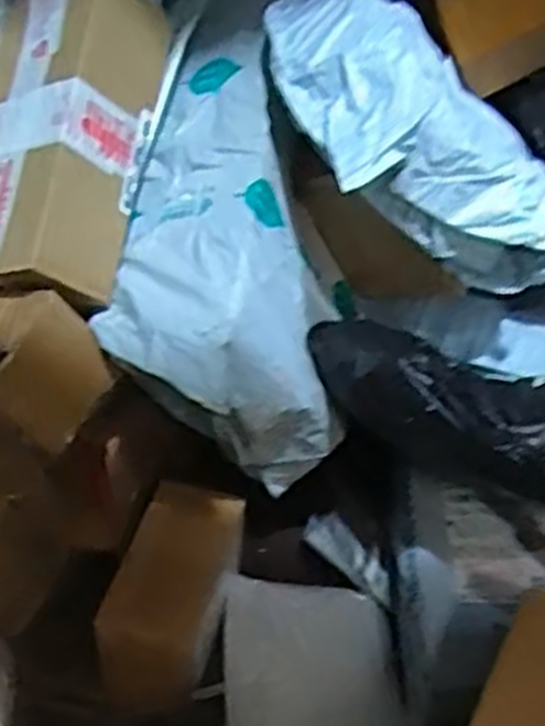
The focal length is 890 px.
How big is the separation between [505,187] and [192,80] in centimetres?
23.3

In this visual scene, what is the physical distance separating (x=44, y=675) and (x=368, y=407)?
33.9 centimetres

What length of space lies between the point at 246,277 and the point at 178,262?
0.172 ft

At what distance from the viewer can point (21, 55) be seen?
1.998 feet

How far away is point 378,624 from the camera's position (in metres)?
0.725

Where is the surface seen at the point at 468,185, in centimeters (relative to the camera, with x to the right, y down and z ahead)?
(11.6, -10.4, 56.9)

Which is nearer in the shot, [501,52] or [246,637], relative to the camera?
[501,52]

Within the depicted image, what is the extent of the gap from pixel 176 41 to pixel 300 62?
133 millimetres

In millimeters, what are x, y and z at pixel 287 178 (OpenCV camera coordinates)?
(9, -122, 628)

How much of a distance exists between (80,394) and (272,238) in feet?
0.533

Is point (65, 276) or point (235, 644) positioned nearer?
point (65, 276)

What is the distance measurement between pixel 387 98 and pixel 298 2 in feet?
0.345

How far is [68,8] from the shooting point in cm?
58.9

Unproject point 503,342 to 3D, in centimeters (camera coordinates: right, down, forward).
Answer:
(17.0, -1.3, 68.8)

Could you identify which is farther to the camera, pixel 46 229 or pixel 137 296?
pixel 137 296

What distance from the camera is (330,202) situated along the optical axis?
2.140ft

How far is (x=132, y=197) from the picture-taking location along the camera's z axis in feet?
2.088

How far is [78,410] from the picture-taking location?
0.592 metres

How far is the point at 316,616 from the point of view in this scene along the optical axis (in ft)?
2.389

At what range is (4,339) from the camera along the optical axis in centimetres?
57.7

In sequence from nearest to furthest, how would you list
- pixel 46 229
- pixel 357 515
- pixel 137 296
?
pixel 46 229, pixel 137 296, pixel 357 515

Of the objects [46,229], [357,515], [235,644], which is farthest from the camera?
[357,515]

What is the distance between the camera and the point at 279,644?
0.704 meters
